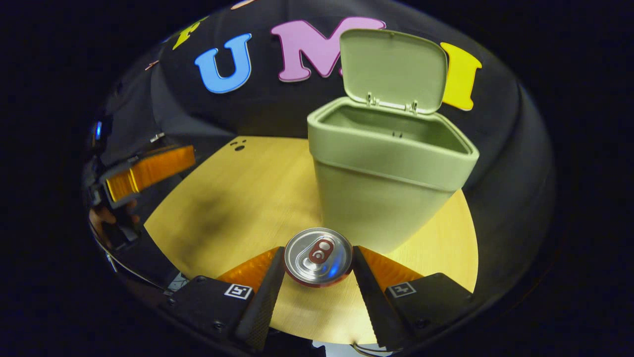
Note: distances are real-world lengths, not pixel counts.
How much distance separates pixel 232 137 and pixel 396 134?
853 mm

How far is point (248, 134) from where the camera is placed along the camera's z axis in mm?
752

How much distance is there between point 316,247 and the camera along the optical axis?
128 mm

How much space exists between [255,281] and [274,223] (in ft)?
0.987

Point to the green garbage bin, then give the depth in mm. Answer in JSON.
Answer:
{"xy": [381, 198], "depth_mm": 168}

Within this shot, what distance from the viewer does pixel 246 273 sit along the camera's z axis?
0.091 m

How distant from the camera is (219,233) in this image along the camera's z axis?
0.348m

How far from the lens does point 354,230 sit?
0.809 ft

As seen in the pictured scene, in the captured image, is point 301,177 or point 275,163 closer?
point 301,177

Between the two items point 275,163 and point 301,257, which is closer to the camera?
point 301,257

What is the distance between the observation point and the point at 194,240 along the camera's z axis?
323 mm

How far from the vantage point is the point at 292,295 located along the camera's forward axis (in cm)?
22.7

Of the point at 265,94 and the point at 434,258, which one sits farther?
the point at 265,94

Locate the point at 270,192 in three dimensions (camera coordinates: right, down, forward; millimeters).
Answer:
(-137, 30, 458)

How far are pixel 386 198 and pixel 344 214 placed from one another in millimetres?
78

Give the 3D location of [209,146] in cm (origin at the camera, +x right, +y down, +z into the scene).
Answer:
(-64.9, -25.5, 78.0)

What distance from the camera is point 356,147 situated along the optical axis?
5.36 inches

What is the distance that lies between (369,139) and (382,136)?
1.2cm

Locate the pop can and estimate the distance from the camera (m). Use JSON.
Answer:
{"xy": [318, 257], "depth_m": 0.122}
